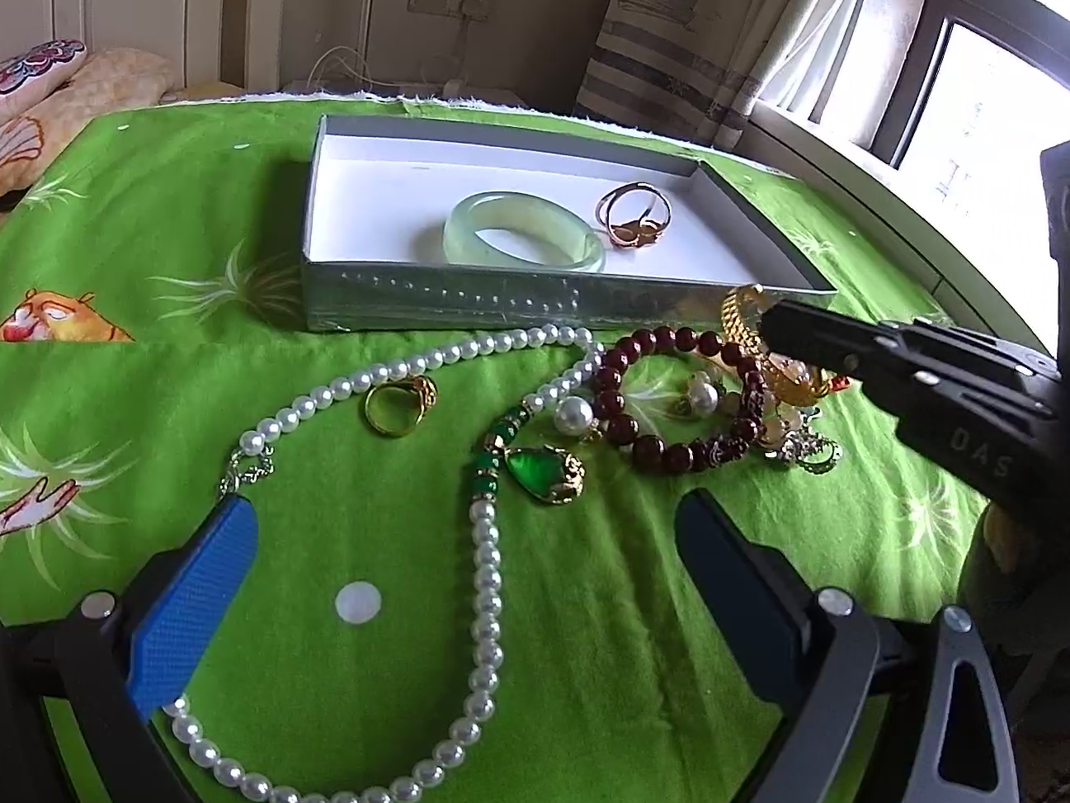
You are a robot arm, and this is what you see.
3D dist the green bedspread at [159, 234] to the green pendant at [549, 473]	0.215 m
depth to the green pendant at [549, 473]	0.158 m
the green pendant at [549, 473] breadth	0.023 m
